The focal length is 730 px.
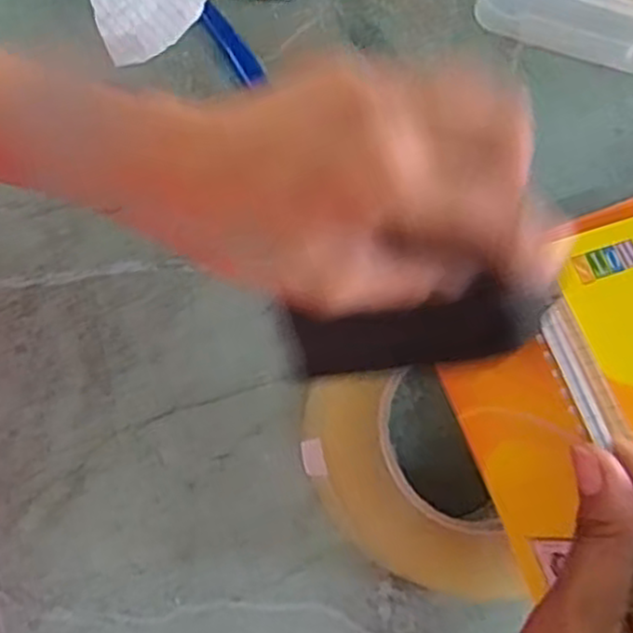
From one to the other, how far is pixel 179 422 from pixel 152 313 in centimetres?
5.7

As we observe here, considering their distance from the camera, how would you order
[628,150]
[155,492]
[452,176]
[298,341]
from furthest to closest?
[628,150] → [155,492] → [298,341] → [452,176]

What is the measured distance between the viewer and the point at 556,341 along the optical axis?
11.80 inches

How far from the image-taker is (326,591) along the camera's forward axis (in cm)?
36.3

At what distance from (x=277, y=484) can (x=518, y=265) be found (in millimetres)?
189

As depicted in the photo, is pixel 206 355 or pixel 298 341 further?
pixel 206 355

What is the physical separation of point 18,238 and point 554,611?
29.0cm

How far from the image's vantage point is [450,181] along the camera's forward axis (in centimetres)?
20.6

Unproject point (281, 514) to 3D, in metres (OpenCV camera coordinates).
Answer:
(-0.019, 0.093, 0.365)

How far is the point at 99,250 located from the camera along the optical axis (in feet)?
1.238

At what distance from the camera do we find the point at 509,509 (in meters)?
0.316

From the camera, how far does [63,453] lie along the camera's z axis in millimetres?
352

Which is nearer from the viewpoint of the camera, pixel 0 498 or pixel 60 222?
pixel 0 498

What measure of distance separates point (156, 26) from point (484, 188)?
26.5cm

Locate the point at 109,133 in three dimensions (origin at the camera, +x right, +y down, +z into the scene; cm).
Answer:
(-6.8, -6.0, 22.6)

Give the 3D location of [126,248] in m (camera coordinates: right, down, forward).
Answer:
(-0.102, -0.036, 0.379)

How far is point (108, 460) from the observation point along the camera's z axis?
356mm

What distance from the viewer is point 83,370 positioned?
363mm

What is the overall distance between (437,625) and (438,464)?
7.0cm

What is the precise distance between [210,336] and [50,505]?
0.112m

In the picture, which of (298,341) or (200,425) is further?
(200,425)

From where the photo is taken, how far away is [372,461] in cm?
33.6

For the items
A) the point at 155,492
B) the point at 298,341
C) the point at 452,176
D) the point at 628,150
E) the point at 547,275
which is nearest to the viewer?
the point at 452,176
